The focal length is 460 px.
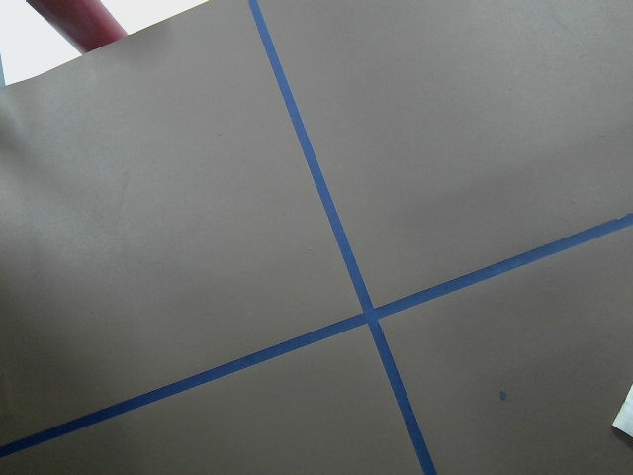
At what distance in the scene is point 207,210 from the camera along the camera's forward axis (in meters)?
0.467

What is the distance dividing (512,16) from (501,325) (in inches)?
12.26

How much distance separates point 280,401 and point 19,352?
27.4cm

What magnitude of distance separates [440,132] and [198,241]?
0.262 m

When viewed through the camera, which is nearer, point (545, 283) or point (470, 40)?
point (545, 283)

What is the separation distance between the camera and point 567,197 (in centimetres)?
41.5

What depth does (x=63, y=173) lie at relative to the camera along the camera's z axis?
0.504 m

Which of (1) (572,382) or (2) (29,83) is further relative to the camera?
(2) (29,83)

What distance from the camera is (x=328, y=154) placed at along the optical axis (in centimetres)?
46.1

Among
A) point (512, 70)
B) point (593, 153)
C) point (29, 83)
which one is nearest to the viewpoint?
point (593, 153)

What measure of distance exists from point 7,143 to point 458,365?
53.9 cm

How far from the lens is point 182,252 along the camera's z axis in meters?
0.460

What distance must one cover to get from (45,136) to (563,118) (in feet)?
1.789

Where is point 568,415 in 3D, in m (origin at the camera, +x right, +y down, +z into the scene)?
(0.204, 0.142, 0.373)

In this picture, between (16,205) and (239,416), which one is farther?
(16,205)

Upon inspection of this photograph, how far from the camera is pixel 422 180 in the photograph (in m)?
0.440

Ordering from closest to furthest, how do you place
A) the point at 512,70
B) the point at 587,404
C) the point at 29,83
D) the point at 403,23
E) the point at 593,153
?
the point at 587,404 → the point at 593,153 → the point at 512,70 → the point at 403,23 → the point at 29,83

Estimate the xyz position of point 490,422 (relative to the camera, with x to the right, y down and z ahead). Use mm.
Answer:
(143, 151, 381)

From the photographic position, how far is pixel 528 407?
37.9 centimetres

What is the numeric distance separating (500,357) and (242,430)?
0.768 feet

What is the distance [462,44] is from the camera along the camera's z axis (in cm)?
46.8

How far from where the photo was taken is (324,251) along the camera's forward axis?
1.437 feet

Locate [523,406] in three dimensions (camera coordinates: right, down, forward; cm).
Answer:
(17.1, 13.7, 38.0)
